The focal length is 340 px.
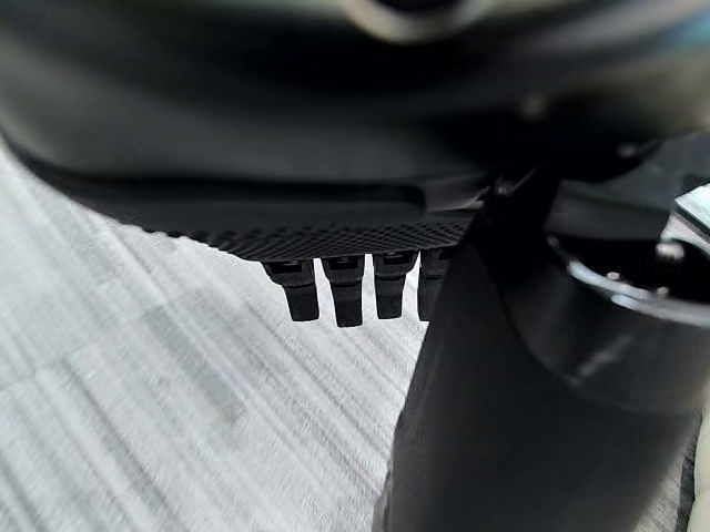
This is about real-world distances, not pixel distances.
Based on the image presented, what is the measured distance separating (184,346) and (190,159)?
0.680 m

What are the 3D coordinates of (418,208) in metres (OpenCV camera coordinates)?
(0.010, -0.014, 0.067)

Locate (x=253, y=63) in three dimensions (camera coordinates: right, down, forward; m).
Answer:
(-0.016, -0.029, 0.045)

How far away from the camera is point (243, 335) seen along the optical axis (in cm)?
65.3

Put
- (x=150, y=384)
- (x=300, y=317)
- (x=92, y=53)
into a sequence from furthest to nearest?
(x=150, y=384)
(x=300, y=317)
(x=92, y=53)

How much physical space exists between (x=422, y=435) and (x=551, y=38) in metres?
0.078

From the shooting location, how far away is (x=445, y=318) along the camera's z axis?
69 millimetres

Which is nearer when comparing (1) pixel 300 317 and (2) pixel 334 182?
(2) pixel 334 182

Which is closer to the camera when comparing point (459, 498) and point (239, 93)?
point (239, 93)

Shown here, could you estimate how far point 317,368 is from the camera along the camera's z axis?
0.632 metres

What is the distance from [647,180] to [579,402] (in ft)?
0.122

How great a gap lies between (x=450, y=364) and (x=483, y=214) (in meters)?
0.030

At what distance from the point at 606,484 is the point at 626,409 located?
0.017 metres

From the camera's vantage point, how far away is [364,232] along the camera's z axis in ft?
0.256

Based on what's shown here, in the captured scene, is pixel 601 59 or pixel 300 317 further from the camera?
pixel 300 317

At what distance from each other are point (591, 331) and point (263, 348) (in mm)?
653

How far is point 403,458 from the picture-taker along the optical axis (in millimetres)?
95

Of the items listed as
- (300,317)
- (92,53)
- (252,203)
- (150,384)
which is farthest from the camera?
(150,384)

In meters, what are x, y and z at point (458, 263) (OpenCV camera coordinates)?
(0.017, -0.003, 0.066)

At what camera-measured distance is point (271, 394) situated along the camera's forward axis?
606 mm

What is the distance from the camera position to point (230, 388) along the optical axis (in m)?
0.606

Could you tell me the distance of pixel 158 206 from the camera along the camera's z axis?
0.062 meters

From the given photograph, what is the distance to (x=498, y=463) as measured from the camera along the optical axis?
2.48 inches
